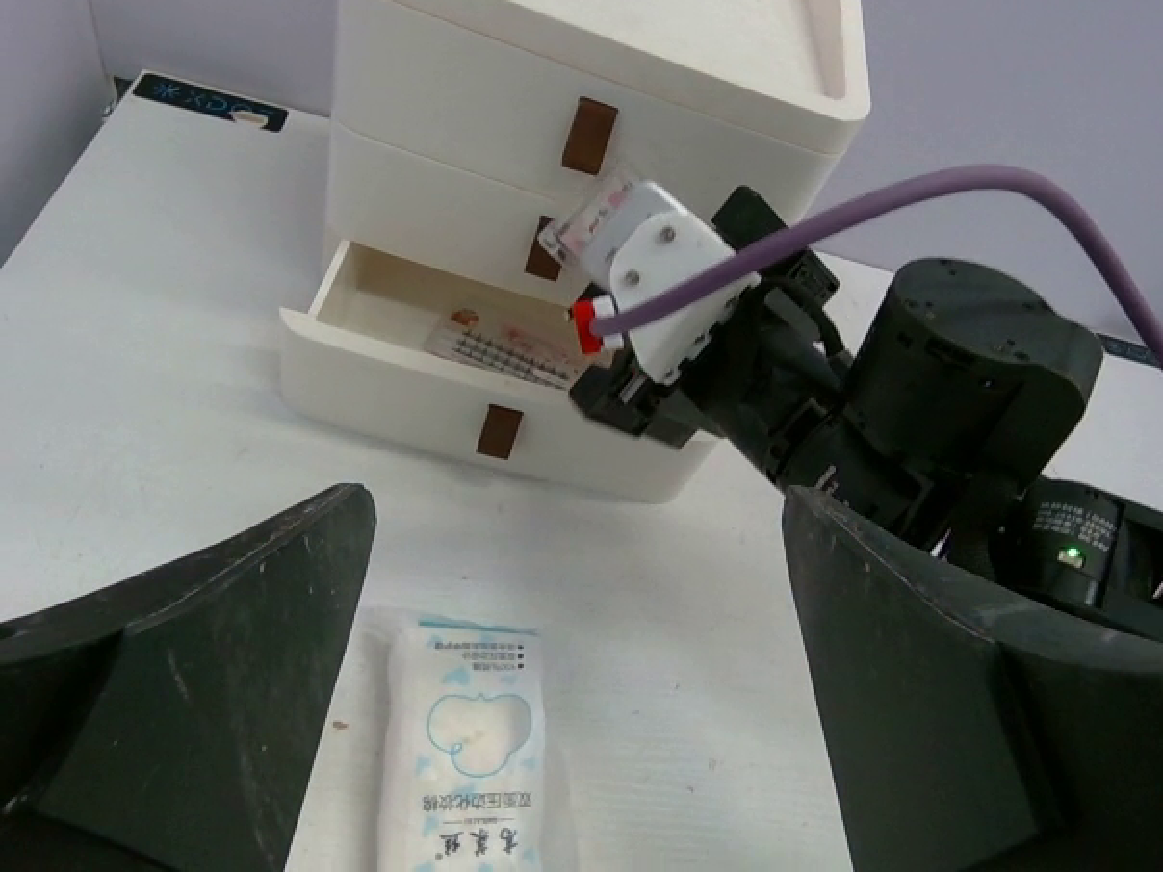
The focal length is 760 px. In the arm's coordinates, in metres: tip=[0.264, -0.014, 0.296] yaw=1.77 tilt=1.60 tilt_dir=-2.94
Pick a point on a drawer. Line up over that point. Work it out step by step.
Drawer: at (430, 87)
Spot straight below the gripper: (404, 805)
Offset right in the picture ~ -0.060 m (as if seen from straight overhead; perspective puts the point's pixel right of the landing spot)
Offset up in the picture ~ 0.290 m
Picture right, in the arm's axes = (cos(yaw), sin(yaw)) = (cos(1.77), sin(1.77)) = (-0.198, 0.980)
Picture up, in the arm's axes = (-sin(yaw), cos(yaw)) = (-0.980, -0.198)
Move = offset right * picture right + offset up * picture up = -0.060 * (-0.198, 0.980) + 0.290 * (-0.980, -0.198) = (-0.272, -0.116) m
New position = tip + move = (0.264, -0.014) + (-0.272, -0.116) = (-0.008, -0.130) m
Distance to move = sqrt((-0.272)**2 + (-0.116)**2) = 0.296 m
Lined up before the move (within 0.02 m)? 0.296 >= 0.02, so no
